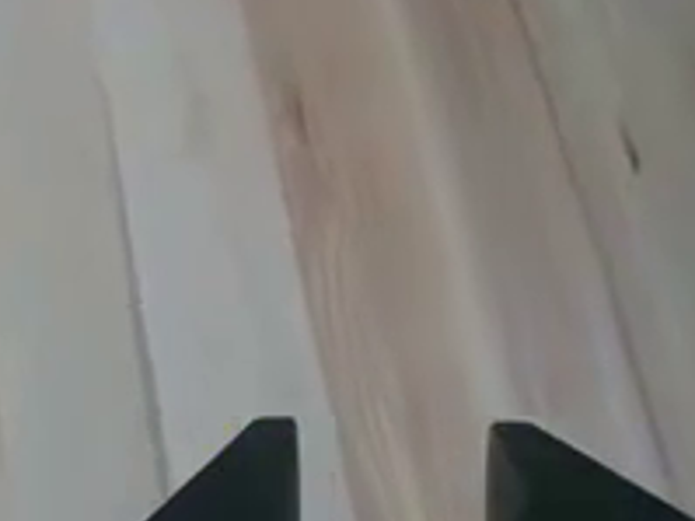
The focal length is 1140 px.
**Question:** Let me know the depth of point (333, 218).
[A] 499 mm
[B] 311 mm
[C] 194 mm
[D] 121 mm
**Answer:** B

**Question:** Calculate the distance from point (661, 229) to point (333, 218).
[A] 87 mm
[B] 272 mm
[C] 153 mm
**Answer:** A

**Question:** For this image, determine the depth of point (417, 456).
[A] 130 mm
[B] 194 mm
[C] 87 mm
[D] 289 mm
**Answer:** D

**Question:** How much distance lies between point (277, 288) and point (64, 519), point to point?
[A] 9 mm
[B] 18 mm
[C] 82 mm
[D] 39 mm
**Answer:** C

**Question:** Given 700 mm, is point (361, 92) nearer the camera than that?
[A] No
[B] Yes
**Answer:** B

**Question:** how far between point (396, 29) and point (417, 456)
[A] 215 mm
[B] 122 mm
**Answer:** B

